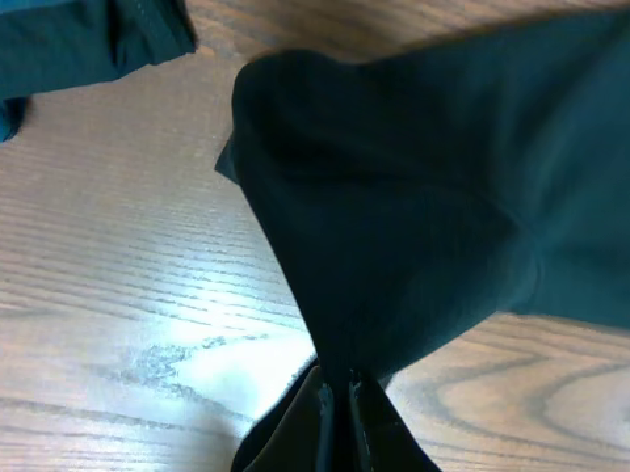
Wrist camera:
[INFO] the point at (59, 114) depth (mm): 274
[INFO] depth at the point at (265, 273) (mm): 301
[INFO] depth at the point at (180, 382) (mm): 307
